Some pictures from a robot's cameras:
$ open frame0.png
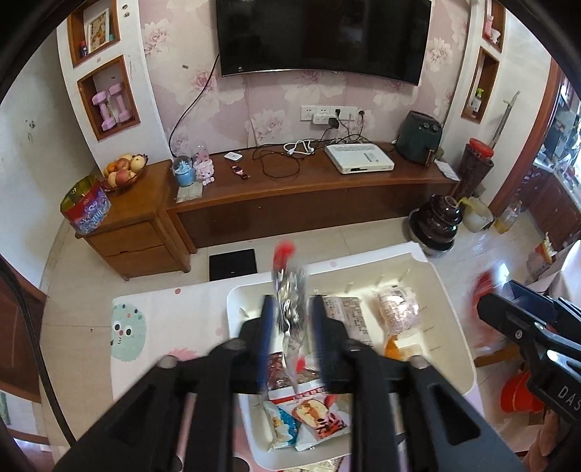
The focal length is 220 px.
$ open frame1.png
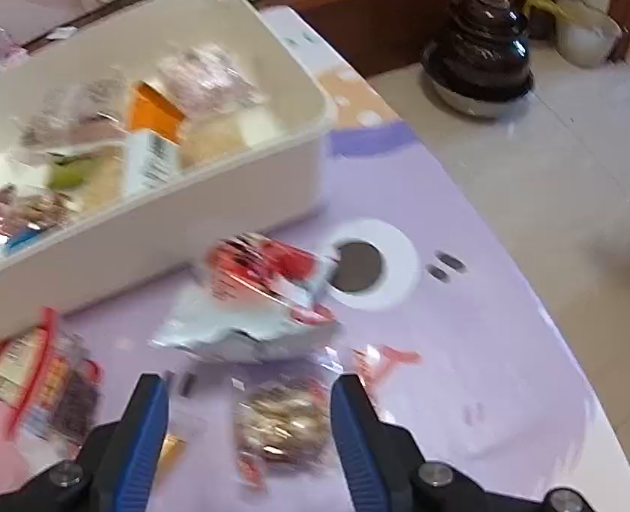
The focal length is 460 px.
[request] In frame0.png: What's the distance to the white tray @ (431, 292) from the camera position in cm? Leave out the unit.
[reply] 29.6
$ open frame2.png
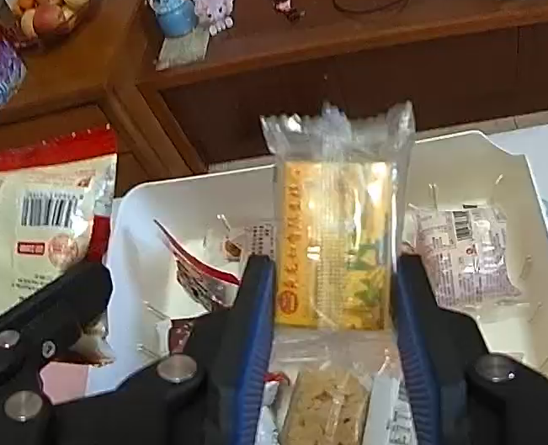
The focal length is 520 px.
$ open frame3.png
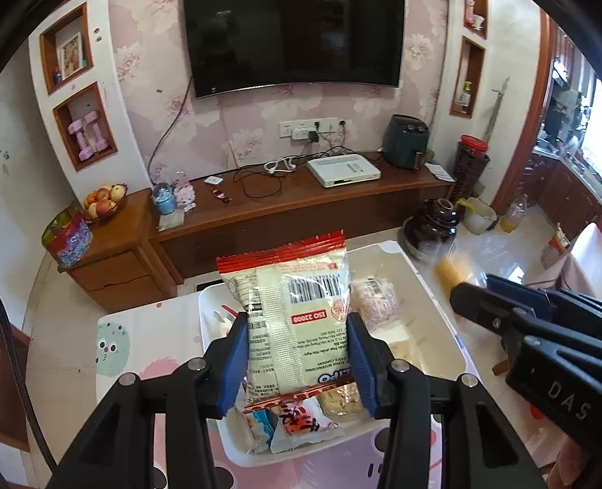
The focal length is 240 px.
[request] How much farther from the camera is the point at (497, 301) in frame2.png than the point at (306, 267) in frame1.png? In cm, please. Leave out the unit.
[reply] 7.7
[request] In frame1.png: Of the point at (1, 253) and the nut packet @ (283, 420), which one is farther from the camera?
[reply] point at (1, 253)
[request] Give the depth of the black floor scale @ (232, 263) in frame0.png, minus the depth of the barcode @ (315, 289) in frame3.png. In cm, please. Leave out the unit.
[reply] 102.8
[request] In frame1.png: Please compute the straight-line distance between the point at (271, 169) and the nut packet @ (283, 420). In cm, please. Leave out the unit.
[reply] 13.3
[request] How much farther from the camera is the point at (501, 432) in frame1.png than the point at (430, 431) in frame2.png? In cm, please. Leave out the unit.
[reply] 15.1
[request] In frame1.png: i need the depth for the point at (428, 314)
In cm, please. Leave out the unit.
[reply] 26.9
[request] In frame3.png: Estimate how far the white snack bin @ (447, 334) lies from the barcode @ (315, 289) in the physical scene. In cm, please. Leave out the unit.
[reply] 26.3
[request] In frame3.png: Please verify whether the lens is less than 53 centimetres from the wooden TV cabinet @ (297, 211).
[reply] No.
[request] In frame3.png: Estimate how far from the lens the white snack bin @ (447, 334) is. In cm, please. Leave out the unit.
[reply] 26.3
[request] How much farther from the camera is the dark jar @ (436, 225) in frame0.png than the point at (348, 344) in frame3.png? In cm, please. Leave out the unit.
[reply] 94.6
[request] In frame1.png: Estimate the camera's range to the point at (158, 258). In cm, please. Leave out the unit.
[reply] 27.4
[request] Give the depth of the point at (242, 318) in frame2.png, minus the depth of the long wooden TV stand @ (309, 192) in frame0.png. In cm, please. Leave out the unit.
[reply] -90.3
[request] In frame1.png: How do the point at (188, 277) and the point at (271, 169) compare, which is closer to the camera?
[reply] point at (271, 169)
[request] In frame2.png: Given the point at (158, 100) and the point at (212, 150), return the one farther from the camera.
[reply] point at (212, 150)
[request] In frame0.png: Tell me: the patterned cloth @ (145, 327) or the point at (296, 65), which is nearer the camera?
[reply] patterned cloth @ (145, 327)
